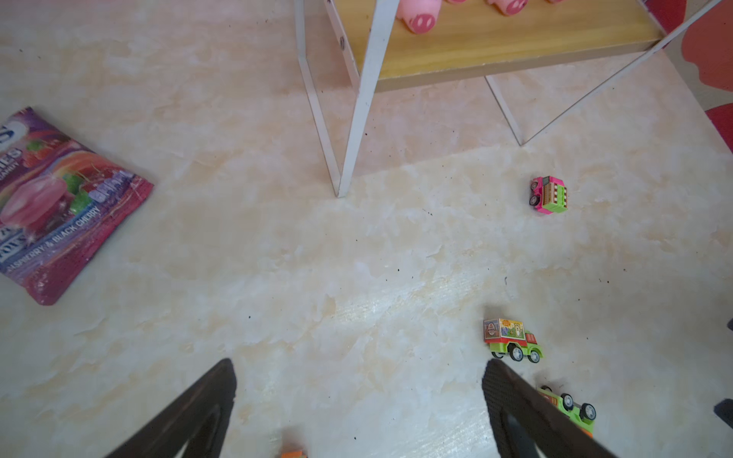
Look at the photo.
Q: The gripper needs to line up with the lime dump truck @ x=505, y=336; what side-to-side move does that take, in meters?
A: 0.151 m to the right
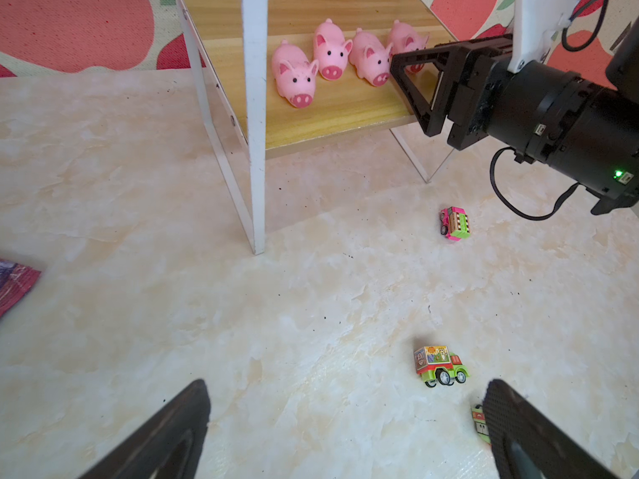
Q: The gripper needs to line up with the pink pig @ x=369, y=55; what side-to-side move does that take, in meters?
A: 0.023 m to the right
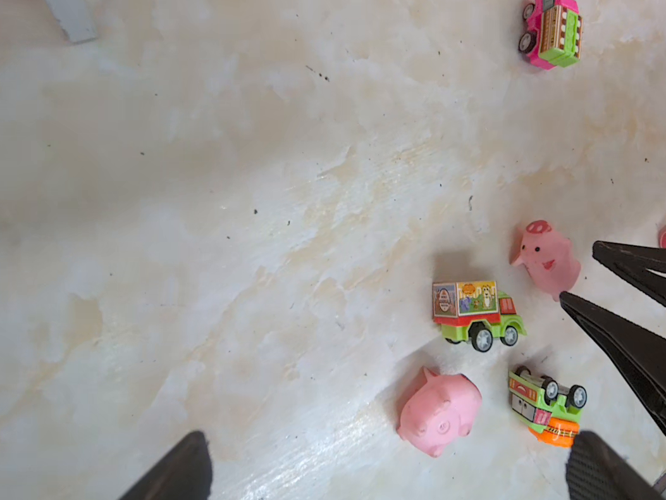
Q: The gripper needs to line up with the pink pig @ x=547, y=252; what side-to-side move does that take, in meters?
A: 0.101 m to the right
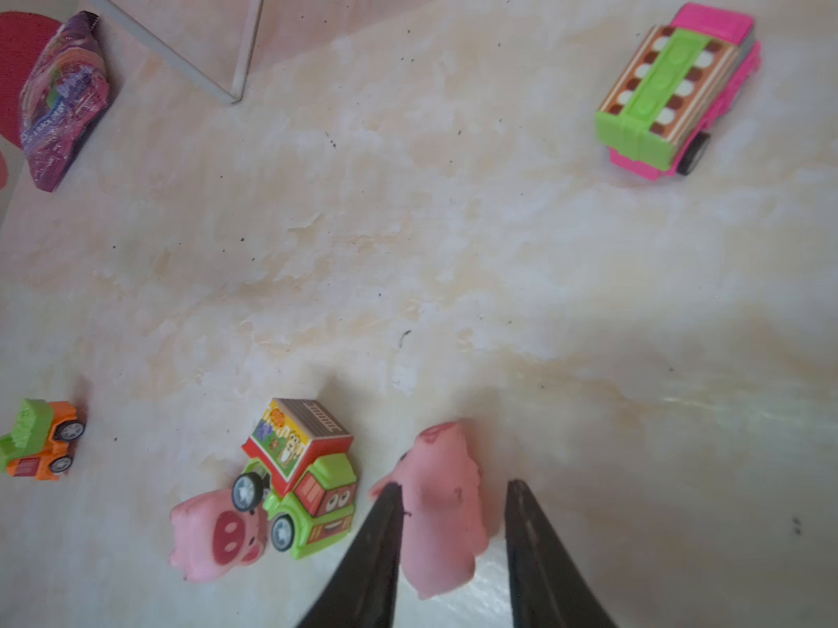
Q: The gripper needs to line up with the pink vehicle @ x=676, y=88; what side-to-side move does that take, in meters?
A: 0.063 m to the right
